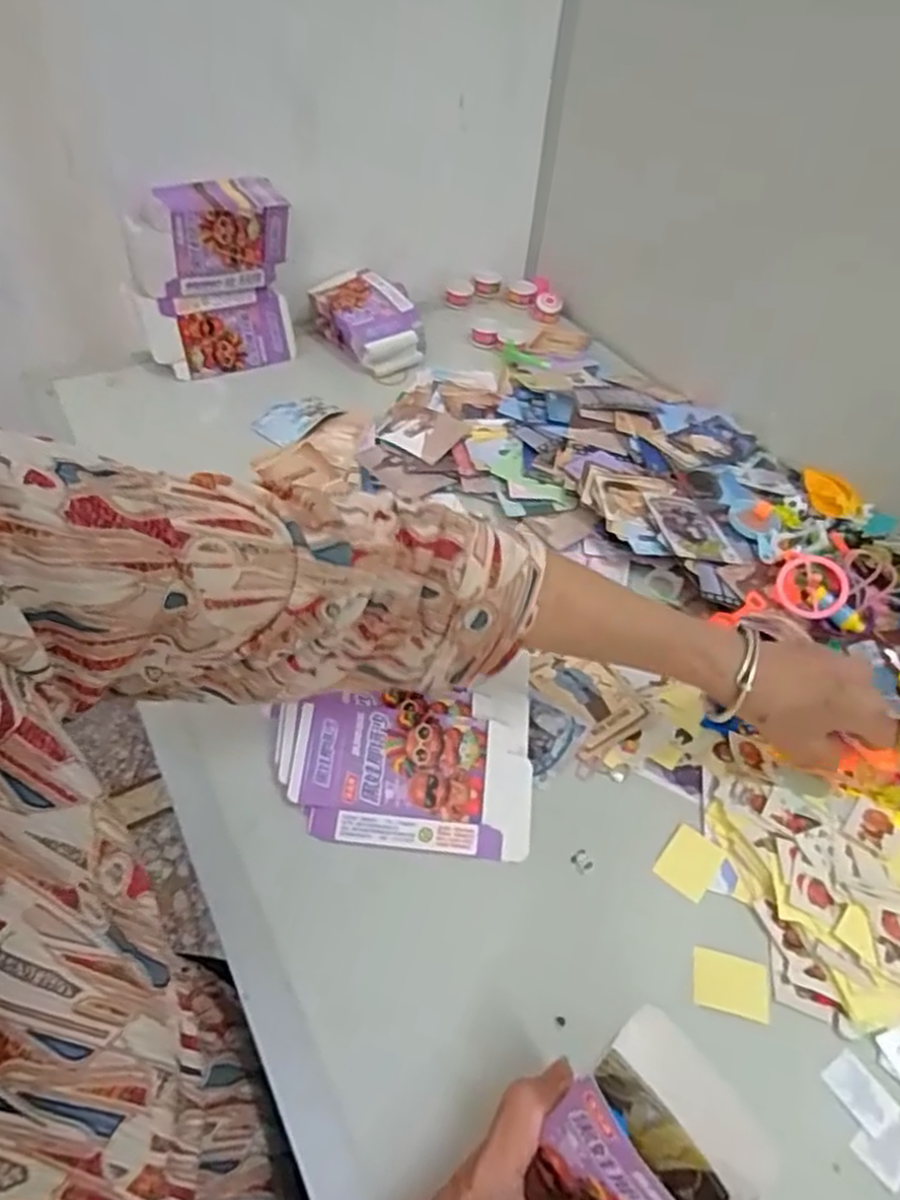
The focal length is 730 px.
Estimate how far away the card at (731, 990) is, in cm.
40.0
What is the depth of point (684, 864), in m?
0.444
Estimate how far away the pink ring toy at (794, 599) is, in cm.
57.0
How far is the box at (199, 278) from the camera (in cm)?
74.4
